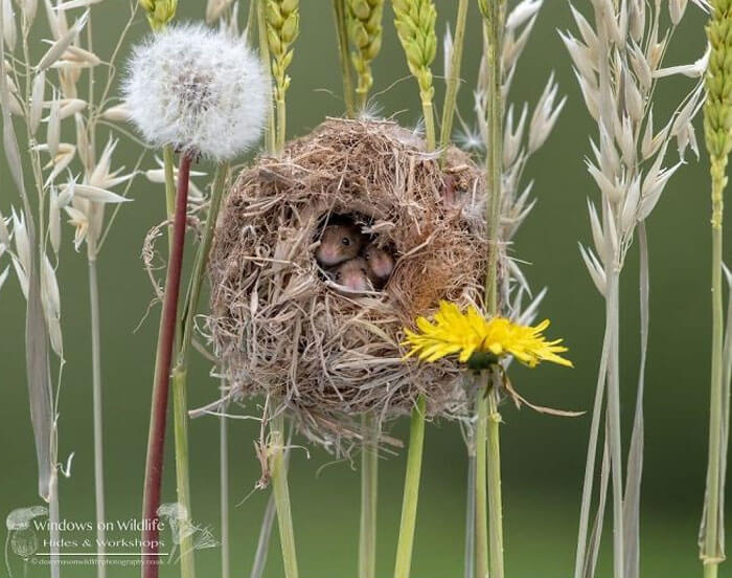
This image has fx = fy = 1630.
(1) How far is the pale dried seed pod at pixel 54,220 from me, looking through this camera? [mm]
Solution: 530 millimetres
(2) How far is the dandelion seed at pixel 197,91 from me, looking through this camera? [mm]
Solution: 482 millimetres
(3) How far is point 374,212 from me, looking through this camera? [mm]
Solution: 501 millimetres
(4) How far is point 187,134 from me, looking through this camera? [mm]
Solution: 477 millimetres
